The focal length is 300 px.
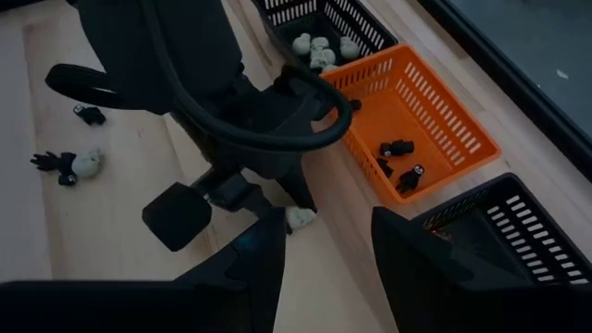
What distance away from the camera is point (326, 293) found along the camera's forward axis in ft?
0.888

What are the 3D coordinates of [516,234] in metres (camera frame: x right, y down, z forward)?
(0.202, 0.061, 0.275)

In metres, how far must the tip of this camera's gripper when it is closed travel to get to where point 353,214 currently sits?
0.201

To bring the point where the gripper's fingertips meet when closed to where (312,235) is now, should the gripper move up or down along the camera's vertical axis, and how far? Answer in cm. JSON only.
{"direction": "down", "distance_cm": 4.6}

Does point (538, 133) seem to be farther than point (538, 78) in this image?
No

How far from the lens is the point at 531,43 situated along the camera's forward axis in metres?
1.390

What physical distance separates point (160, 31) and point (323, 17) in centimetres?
33.3

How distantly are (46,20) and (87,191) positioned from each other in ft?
0.935

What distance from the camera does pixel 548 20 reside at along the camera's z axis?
4.770 feet

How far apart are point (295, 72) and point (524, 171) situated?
28.7 centimetres

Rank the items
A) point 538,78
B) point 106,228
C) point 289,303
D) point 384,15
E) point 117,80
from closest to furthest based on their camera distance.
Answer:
point 117,80 → point 289,303 → point 106,228 → point 384,15 → point 538,78

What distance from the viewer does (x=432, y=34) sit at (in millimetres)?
413

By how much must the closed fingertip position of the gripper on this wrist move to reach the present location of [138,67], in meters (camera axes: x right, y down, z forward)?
(-0.085, -0.065, 0.029)

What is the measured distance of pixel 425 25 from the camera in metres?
0.421

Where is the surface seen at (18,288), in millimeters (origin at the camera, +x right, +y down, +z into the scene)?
(-34, 14, 36)

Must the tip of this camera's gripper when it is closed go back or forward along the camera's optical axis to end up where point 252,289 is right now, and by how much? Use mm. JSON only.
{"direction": "back", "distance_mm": 48}

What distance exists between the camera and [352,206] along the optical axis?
30.6 cm

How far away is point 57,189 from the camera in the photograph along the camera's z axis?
1.021ft

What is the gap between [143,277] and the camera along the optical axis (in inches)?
10.83

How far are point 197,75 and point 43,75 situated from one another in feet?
1.177

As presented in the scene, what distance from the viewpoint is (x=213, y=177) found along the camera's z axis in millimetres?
236

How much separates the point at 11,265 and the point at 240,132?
303 mm

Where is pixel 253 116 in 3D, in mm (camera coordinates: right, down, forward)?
(-29, -34, 196)

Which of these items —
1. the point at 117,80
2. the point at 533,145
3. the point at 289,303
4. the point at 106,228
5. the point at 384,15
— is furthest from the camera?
the point at 384,15

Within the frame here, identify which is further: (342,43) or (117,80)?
(342,43)

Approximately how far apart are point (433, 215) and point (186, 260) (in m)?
0.226

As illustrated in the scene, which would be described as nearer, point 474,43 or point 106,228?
point 106,228
